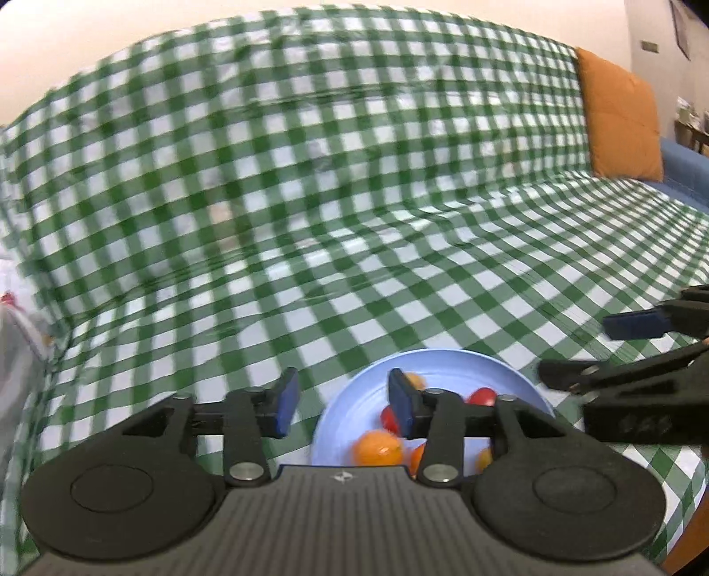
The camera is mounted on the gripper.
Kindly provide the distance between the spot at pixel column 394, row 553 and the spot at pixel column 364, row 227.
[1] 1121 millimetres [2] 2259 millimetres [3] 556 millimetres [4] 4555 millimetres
3
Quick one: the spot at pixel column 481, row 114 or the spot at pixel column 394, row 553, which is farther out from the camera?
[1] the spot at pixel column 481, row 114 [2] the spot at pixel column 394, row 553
1
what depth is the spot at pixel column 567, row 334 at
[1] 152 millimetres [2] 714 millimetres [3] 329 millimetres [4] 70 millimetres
3
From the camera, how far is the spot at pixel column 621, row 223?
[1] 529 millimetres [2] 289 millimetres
1
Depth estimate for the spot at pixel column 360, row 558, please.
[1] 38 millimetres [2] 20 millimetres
1
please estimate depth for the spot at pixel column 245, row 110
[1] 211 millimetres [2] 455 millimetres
2
